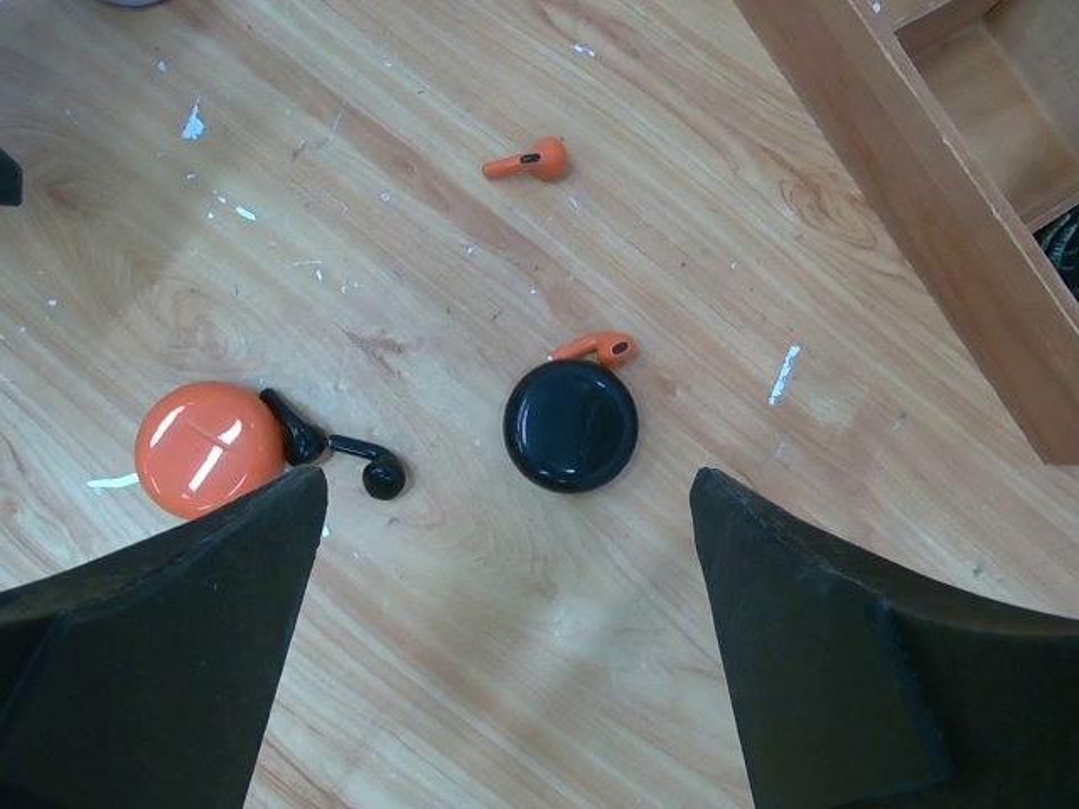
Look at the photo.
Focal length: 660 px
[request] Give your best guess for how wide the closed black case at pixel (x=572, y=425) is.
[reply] The physical width of the closed black case at pixel (x=572, y=425) comes out to 4.8 centimetres.
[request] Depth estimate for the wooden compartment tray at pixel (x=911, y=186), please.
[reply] From the viewpoint of this photo, the wooden compartment tray at pixel (x=911, y=186) is 24.6 centimetres away.
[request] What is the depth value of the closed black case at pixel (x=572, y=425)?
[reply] In camera coordinates, the closed black case at pixel (x=572, y=425) has a depth of 23.2 centimetres.
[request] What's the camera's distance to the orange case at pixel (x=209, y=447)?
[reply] Seen from the camera, the orange case at pixel (x=209, y=447) lies at a depth of 22.2 centimetres.
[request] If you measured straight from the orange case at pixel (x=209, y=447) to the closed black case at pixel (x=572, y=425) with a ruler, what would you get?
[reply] A string stretched from the orange case at pixel (x=209, y=447) to the closed black case at pixel (x=572, y=425) would measure 12.5 centimetres.
